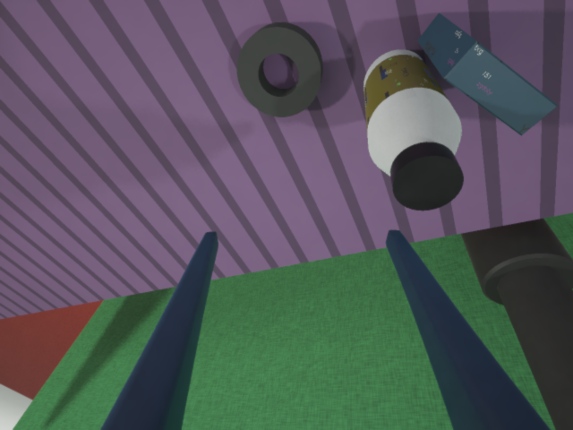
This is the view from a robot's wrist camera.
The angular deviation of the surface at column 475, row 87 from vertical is 90°.
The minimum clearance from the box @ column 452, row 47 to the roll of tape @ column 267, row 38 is 7 centimeters.
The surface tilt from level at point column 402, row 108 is 68°.
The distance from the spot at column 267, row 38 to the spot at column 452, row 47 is 12 centimeters.
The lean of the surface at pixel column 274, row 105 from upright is 90°.
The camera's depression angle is 49°.
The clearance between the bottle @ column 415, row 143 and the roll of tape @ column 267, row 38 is 3 centimeters.
